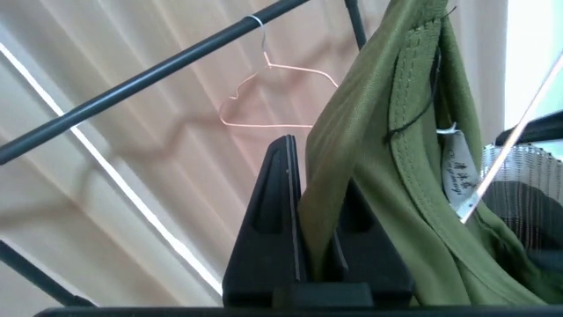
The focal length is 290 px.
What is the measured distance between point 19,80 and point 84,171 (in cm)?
19.0

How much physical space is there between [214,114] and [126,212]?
0.300 metres

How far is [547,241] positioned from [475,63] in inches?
25.29

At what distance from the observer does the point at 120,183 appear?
0.616m

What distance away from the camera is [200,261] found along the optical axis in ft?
2.603

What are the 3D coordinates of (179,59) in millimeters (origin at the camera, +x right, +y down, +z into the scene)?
(-149, -151, 431)

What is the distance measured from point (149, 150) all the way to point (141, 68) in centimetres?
18.3

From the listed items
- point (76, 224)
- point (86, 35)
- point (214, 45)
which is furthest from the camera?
point (76, 224)

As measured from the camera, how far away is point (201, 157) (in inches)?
27.59

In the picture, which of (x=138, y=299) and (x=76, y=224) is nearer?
(x=76, y=224)

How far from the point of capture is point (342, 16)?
0.740 m

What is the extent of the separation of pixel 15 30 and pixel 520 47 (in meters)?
1.500

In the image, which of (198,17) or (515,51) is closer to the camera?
(198,17)

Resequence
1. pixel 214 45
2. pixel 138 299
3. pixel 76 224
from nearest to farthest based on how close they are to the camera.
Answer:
1. pixel 214 45
2. pixel 76 224
3. pixel 138 299

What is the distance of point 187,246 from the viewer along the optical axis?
2.478 ft

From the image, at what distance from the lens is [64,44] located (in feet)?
1.716

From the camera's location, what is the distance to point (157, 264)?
77.4 cm

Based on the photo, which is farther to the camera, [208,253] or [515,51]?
[515,51]

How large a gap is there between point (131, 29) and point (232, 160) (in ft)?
1.198

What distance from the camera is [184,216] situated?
73.6cm

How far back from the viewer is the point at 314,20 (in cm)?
71.2

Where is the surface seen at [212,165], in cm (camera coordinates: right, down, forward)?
(-16.2, 1.5, 71.2)

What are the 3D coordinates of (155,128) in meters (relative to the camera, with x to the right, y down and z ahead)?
(-0.278, -0.072, 0.649)
